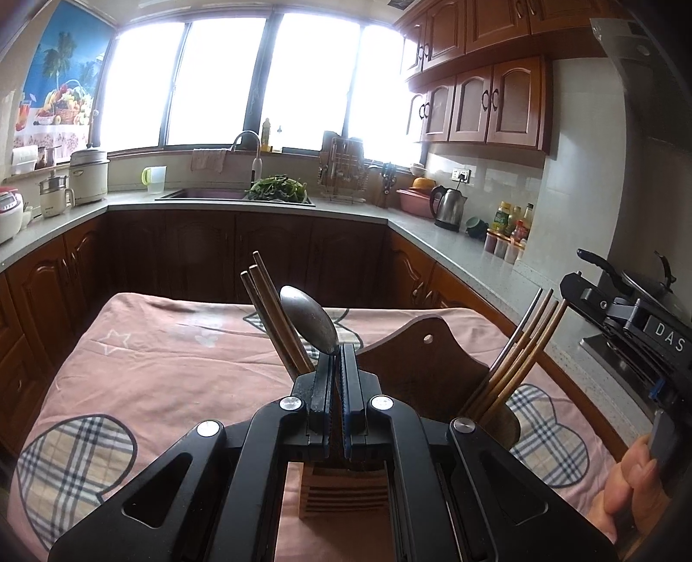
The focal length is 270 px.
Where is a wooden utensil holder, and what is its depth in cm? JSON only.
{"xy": [344, 491], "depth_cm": 13.1}
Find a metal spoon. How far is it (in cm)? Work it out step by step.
Pixel: (308, 320)
Edges: (282, 287), (336, 352)
Span in the image = sqrt((336 - 282)^2 + (352 - 287)^2) = 85 px
Real span ≈ 3.6 cm
Depth = focal length * real span / span in the image = 270 * 3.6 / 85 = 11.4 cm
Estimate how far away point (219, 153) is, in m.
1.403
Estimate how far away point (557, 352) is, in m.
0.372
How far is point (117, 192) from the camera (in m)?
1.250
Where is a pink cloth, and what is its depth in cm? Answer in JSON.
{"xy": [143, 372], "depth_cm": 26.9}
